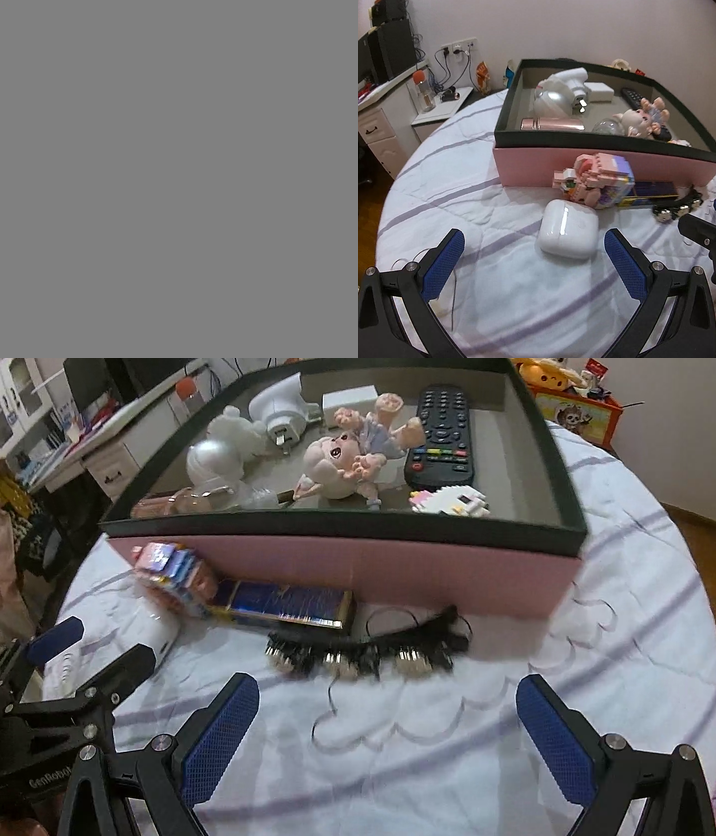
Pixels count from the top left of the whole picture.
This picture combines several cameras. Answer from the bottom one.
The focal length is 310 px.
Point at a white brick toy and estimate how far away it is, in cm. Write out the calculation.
Position in the image: (451, 500)
Endpoints: (410, 501), (487, 501)
Size in pixels = 487 - 410 = 77 px
True size ~ 3.9 cm
Depth = focal length * true size / size in pixels = 310 * 3.9 / 77 = 15.7 cm
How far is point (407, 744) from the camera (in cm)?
11.6
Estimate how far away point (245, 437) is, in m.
0.204
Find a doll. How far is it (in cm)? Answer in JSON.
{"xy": [341, 462], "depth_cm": 16.3}
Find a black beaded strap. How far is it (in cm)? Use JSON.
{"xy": [366, 652], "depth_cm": 13.4}
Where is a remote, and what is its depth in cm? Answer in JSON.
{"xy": [442, 437], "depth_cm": 19.7}
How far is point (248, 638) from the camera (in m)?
0.150
